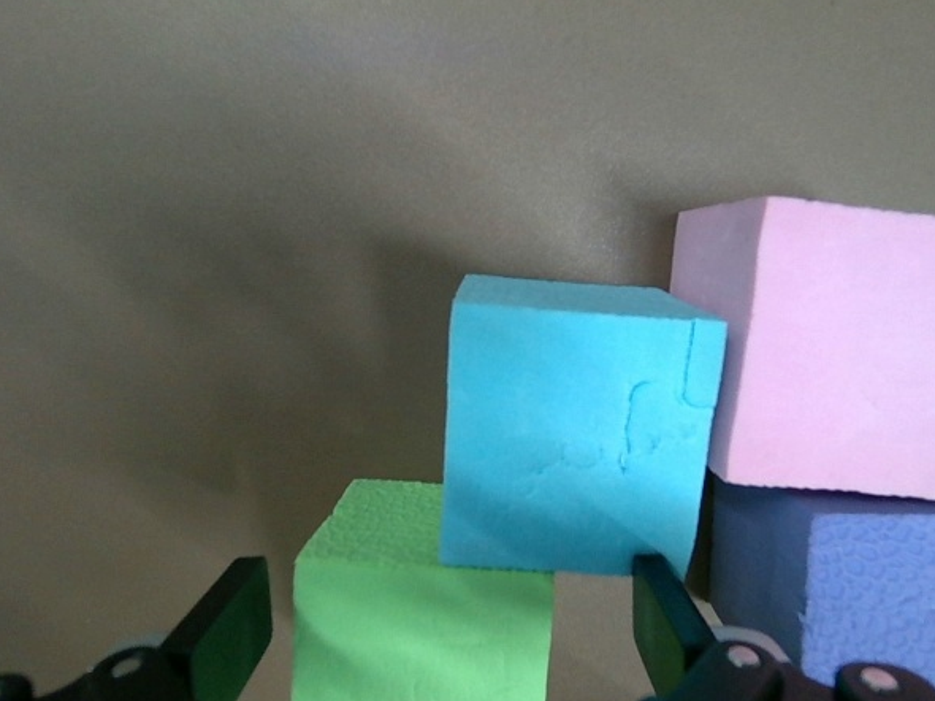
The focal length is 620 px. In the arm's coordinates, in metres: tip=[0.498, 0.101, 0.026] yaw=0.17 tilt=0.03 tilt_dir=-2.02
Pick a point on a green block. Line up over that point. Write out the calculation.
Green block: pixel (401, 633)
Going straight down, the gripper lands at: (451, 562)
Gap right in the image ≈ -0.010 m
Gap up in the image ≈ -0.004 m
Image right, in the arm's axes = (cos(yaw), sin(yaw)) = (cos(0.17), sin(0.17)) = (0.986, 0.169)
Image up, in the arm's axes = (-sin(yaw), cos(yaw)) = (-0.169, 0.986)
Move = gap right · image right + gap up · image up = -0.010 · (0.986, 0.169) + (-0.004) · (-0.169, 0.986) = (-0.009, -0.006) m
Goal = tip + move = (0.498, 0.101) + (-0.009, -0.006) = (0.489, 0.095) m
Distance to move = √((-0.009)² + (-0.006)²) = 0.011 m
Lined up before the move (within 0.02 m)? 0.011 < 0.02, so yes
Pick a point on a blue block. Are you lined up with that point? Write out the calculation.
Blue block: pixel (585, 384)
Going straight down, the gripper lands at: (451, 562)
Gap right in the image ≈ 0.031 m
Gap up in the image ≈ 0.053 m
Image right, in the arm's axes = (cos(yaw), sin(yaw)) = (cos(0.17), sin(0.17)) = (0.986, 0.169)
Image up, in the arm's axes = (-sin(yaw), cos(yaw)) = (-0.169, 0.986)
Move = gap right · image right + gap up · image up = 0.031 · (0.986, 0.169) + 0.053 · (-0.169, 0.986) = (0.022, 0.057) m
Goal = tip + move = (0.498, 0.101) + (0.022, 0.057) = (0.520, 0.158) m
Distance to move = √(0.022² + 0.057²) = 0.061 m
Lined up (within 0.02 m)? 0.061 ≥ 0.02, so no
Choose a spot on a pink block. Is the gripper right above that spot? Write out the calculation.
Pink block: pixel (856, 308)
Going straight down, the gripper lands at: (451, 562)
Gap right in the image ≈ 0.089 m
Gap up in the image ≈ 0.069 m
Image right, in the arm's axes = (cos(yaw), sin(yaw)) = (cos(0.17), sin(0.17)) = (0.986, 0.169)
Image up, in the arm's axes = (-sin(yaw), cos(yaw)) = (-0.169, 0.986)
Move = gap right · image right + gap up · image up = 0.089 · (0.986, 0.169) + 0.069 · (-0.169, 0.986) = (0.076, 0.083) m
Goal = tip + move = (0.498, 0.101) + (0.076, 0.083) = (0.574, 0.184) m
Distance to move = √(0.076² + 0.083²) = 0.113 m
Lined up (within 0.02 m)? 0.113 ≥ 0.02, so no
